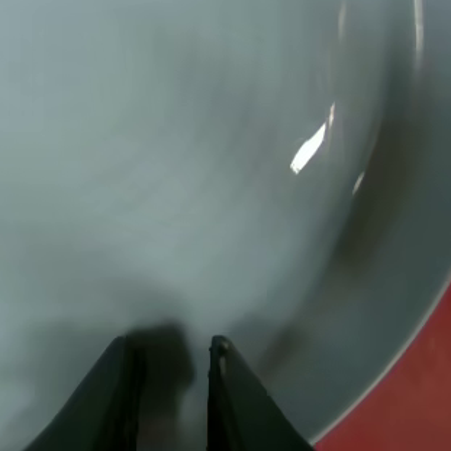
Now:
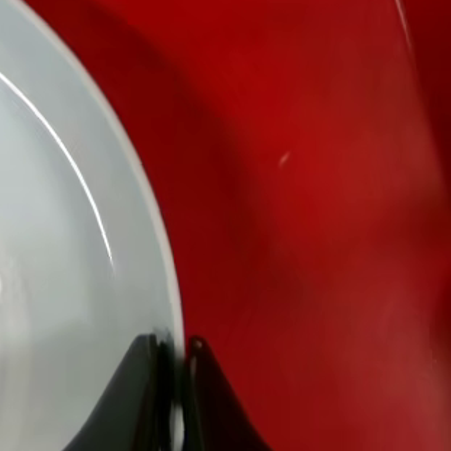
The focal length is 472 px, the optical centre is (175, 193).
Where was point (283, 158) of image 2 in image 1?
[426, 364]
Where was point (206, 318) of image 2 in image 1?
out of view
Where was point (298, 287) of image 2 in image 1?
out of view
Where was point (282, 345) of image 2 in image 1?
out of view
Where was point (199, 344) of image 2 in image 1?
on the gripper
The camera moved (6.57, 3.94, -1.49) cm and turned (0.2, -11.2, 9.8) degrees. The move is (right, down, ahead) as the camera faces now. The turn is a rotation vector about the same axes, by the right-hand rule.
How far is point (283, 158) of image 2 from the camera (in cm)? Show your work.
In image 1: (426, 364)
Lens distortion: small
With the camera's turn undone = (426, 364) rotated by (-0.2, 11.2, -9.8) degrees = (592, 330)
Disparity in x = 592 - 283 = 309 px
Pixels from centre = 592 - 175 = 417 px
Depth = (focal length * move right - pixels from centre * move ahead) / disparity = (472 * 6.57 - 417 * (-1.49)) / 309 = (3101.04 - (-621.33)) / 309 = 3722.37 / 309 = 12.0 cm
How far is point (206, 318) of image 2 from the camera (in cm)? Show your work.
In image 1: out of view, so can't triangulate
Depth by eye ≈ 12.0 cm
